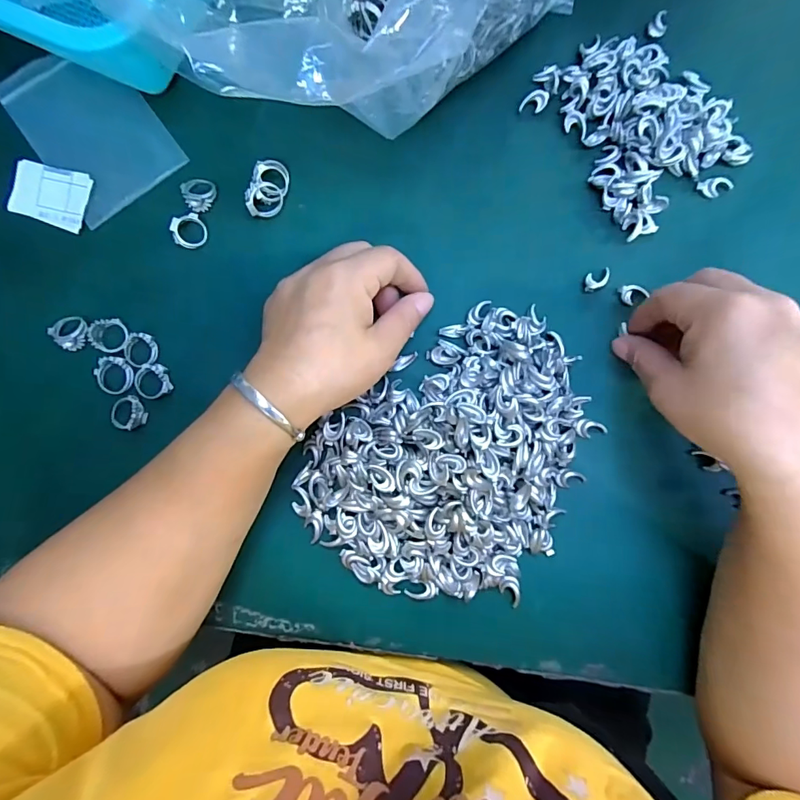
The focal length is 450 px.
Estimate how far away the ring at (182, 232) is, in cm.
29.2
